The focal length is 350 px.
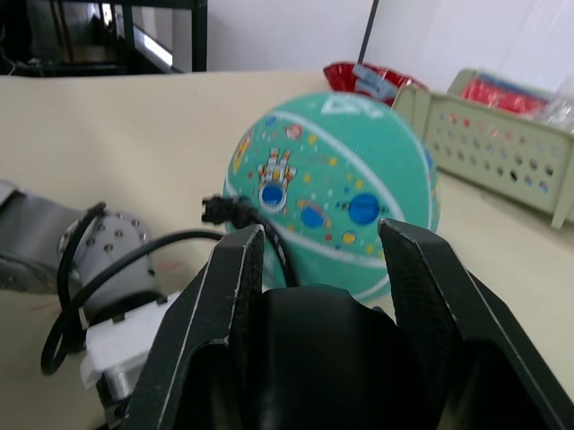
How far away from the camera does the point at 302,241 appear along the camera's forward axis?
0.719 ft

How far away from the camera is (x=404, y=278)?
8.0 cm

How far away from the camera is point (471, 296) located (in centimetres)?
6.2

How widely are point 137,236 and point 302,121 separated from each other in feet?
0.45

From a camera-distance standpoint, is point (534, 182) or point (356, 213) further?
point (534, 182)

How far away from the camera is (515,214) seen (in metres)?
0.47

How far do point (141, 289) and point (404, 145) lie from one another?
0.20m

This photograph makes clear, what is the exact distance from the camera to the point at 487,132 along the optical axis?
1.536ft

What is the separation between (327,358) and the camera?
0.218 feet

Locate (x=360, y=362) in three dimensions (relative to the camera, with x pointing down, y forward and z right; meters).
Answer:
(0.029, 0.066, 0.014)

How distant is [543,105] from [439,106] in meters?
0.21

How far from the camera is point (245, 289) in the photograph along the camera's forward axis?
72 millimetres

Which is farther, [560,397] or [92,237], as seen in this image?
[92,237]

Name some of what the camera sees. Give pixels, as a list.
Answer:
- black T-handle (305, 359)

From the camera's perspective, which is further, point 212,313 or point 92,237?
point 92,237

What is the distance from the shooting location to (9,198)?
223 millimetres

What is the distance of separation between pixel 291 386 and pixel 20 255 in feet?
0.73

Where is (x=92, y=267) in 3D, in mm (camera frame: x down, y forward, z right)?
(34, 214, -121)
